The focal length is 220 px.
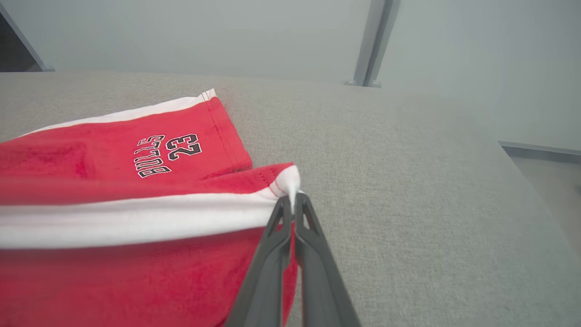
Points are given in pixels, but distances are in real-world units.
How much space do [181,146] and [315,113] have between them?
16.7 centimetres

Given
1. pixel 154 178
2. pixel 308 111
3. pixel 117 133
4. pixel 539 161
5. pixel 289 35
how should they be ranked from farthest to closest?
pixel 539 161
pixel 289 35
pixel 308 111
pixel 117 133
pixel 154 178

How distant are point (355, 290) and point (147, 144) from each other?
0.765 ft

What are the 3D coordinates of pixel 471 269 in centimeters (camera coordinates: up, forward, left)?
(-6.7, 16.8, -14.0)

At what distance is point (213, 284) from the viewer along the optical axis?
0.144 metres

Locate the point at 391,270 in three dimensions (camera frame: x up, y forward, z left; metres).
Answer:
(-0.066, 0.166, -0.076)

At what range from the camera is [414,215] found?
0.644 ft

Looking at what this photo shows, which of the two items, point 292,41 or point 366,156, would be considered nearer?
point 366,156

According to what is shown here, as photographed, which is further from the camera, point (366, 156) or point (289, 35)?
point (289, 35)

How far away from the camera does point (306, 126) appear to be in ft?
0.889

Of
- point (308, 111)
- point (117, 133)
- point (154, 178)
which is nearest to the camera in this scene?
point (154, 178)

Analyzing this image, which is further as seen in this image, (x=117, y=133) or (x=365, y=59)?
(x=365, y=59)

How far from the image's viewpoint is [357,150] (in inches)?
9.76

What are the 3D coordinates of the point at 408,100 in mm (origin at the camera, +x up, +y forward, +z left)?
(124, 336, -180)

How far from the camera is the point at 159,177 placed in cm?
19.6

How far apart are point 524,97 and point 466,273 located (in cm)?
77.8

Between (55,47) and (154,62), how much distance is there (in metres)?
0.302

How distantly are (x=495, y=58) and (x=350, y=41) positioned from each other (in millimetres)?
379

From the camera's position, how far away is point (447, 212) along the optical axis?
201mm

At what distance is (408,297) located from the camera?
15.4 cm

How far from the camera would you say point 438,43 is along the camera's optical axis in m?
0.541

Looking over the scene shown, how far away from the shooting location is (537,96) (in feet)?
2.001

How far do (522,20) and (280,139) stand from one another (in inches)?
26.64
